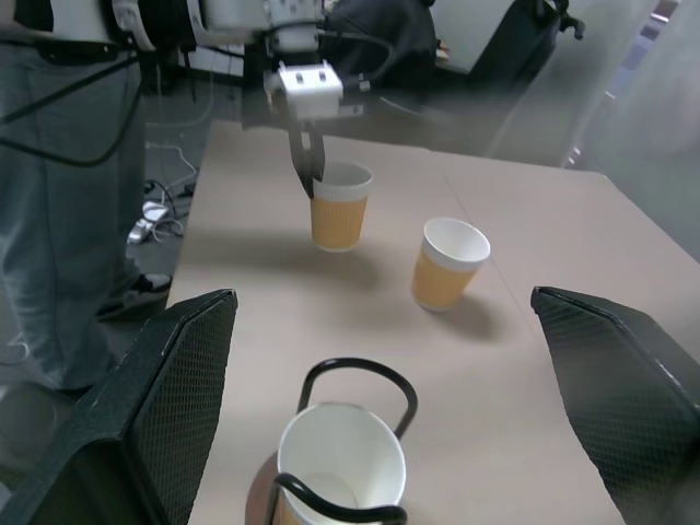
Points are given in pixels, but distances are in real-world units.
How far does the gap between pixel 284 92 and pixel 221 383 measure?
0.31m

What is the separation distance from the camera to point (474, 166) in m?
0.78

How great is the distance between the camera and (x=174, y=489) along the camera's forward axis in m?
0.07

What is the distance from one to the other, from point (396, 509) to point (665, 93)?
104.8 centimetres

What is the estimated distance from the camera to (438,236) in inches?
18.14

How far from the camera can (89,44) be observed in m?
0.34

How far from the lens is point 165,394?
66 millimetres

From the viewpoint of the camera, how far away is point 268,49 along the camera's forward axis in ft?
1.21

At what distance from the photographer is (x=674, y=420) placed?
0.06 meters

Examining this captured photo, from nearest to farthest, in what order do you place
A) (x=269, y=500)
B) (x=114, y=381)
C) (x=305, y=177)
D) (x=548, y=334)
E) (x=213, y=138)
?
(x=114, y=381) → (x=548, y=334) → (x=269, y=500) → (x=305, y=177) → (x=213, y=138)

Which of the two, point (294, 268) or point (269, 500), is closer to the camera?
point (269, 500)

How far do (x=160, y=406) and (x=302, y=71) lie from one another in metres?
0.35

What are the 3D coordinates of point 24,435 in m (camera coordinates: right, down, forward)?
(-0.304, 0.166, 0.406)

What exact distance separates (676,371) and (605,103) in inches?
47.89

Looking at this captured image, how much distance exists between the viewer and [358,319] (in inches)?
17.26

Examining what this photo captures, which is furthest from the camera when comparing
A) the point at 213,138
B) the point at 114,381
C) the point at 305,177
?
the point at 213,138

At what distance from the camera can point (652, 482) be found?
0.215 feet

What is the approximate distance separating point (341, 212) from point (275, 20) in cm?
18.8

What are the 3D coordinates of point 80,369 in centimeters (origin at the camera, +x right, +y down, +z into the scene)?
(-59.6, 24.3, 96.5)

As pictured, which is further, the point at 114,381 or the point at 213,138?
the point at 213,138

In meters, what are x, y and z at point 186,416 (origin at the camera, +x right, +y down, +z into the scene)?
(-0.027, 0.026, 0.072)

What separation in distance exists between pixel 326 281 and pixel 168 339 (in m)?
0.40

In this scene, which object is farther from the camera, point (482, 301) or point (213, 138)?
point (213, 138)
